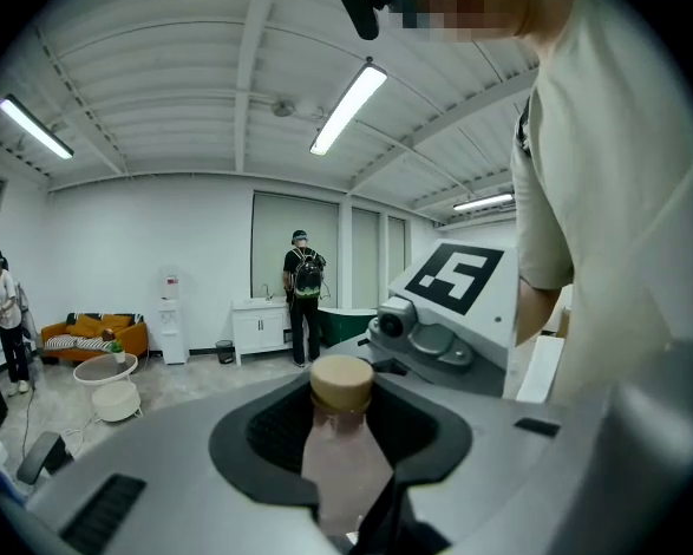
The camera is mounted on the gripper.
Is the point at column 414, row 181 in excess of 6 m from the lens? (Y/N) N
Is the point at column 346, row 326 in excess of 2 m from the lens? (Y/N) Y
Is the point at column 256, row 319 in excess of 4 m from the lens? (Y/N) N
Is the point at column 185, row 382 in excess of 0.57 m from the lens? (Y/N) Y
Is the point at column 324, row 165 in excess of 1.1 m from the lens? (Y/N) Y
Is the point at column 424, row 194 in excess of 1.7 m from the lens? (Y/N) Y
